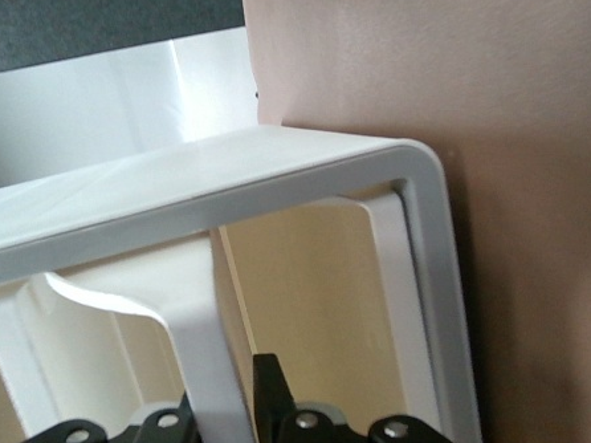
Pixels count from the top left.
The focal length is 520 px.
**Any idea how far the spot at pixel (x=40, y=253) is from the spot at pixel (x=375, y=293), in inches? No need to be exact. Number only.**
5

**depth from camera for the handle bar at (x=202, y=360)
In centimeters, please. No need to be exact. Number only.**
12

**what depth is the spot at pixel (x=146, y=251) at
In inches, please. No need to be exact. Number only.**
6

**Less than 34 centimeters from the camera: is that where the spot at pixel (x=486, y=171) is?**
Yes.

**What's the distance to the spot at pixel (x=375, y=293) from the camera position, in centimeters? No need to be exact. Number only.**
19

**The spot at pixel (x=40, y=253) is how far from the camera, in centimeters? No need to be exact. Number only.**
15

